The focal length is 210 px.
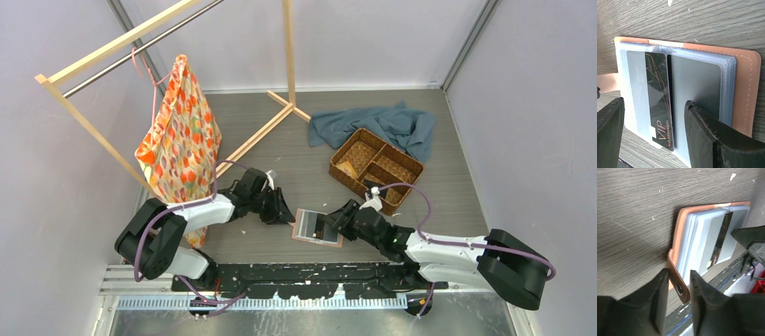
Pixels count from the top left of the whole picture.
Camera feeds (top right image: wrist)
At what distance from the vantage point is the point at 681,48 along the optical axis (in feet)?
0.489

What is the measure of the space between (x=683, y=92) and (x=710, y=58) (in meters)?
0.036

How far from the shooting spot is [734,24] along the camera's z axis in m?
0.123

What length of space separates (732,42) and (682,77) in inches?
1.63

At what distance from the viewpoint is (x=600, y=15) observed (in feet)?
0.814

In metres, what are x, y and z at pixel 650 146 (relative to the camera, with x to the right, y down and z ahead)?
(-0.035, 0.070, 0.235)

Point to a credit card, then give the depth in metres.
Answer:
(660, 99), 0.172 metres

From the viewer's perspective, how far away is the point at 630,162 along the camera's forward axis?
0.293 meters

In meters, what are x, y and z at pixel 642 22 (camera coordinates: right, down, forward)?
(-0.035, -0.056, 0.187)

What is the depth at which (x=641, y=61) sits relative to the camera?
0.178 meters

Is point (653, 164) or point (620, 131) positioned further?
point (653, 164)

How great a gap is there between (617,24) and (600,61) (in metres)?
0.085

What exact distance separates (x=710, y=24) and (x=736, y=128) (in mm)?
67

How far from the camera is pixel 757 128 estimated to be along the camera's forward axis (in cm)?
13.0

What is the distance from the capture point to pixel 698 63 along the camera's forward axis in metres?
0.134

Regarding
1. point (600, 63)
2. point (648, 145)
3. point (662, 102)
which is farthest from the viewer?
point (600, 63)

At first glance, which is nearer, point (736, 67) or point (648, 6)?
point (736, 67)

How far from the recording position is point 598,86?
23.1 centimetres
